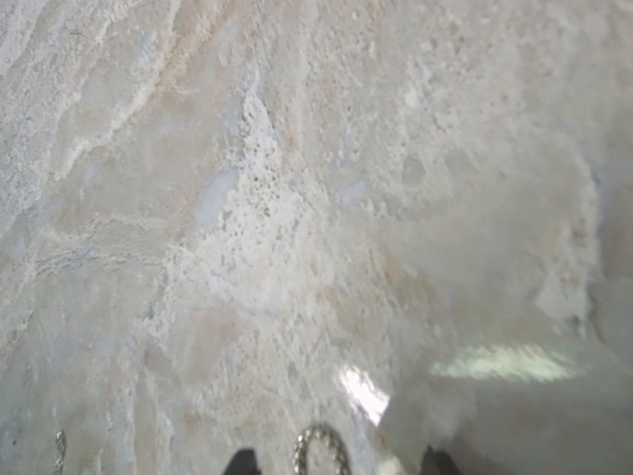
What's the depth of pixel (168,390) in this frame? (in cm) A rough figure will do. It's about 16 cm away.
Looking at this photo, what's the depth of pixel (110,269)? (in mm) 181 mm.
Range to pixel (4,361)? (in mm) Looks like 237 mm.
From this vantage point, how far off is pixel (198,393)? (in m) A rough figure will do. Close to 0.15 m.
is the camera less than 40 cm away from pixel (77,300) yes
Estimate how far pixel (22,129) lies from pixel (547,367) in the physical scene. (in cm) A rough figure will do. Roughly 22 cm in a straight line.
